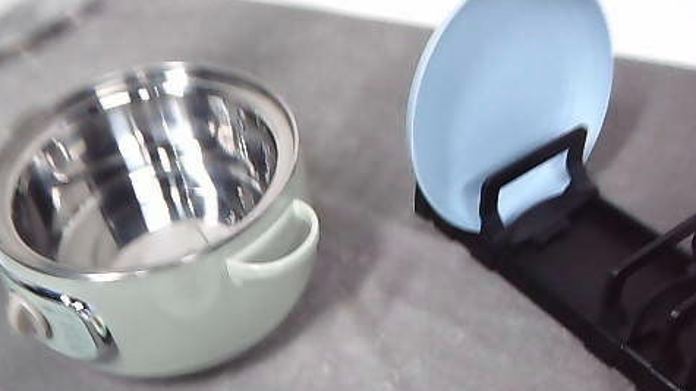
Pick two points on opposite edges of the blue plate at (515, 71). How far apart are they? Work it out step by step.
True size ≈ 19.1 cm
Edge pixels: (412, 155), (605, 22)
Apparent size = √((605 − 412)² + (155 − 22)²) = 234 px
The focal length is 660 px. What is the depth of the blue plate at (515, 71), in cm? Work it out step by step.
Distance = focal length × true size / apparent size = 660 × 19.1 / 234 = 53.9 cm
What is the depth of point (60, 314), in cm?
44.8
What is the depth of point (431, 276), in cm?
55.5
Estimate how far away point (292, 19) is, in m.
0.858
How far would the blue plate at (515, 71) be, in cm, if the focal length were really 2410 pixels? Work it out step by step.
Distance = focal length × true size / apparent size = 2410 × 19.1 / 234 = 196.7 cm
